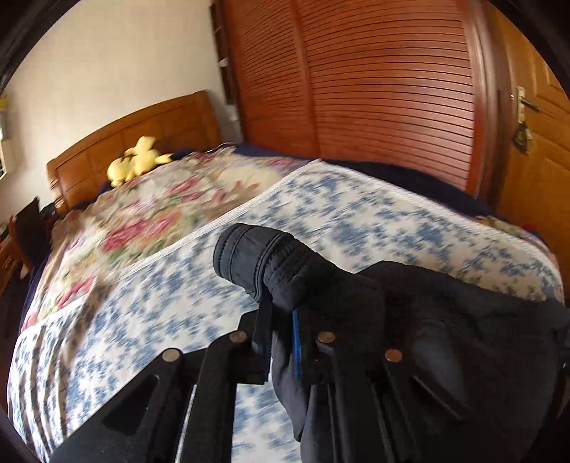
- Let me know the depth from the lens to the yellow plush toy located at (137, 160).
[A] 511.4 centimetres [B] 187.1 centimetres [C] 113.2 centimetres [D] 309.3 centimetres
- C
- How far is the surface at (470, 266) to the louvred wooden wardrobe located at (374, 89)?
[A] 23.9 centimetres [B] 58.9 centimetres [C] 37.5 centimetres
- B
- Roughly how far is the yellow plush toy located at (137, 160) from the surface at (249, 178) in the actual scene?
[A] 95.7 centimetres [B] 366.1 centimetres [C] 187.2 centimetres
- A
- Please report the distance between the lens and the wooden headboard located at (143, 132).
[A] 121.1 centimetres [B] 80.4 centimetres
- A
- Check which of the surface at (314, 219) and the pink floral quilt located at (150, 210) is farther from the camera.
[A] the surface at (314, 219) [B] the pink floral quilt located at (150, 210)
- B
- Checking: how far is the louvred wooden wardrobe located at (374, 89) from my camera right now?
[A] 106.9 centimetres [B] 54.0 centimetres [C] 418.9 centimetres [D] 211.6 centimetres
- B
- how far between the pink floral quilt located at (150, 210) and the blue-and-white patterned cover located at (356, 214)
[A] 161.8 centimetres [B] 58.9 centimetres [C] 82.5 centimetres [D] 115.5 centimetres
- C
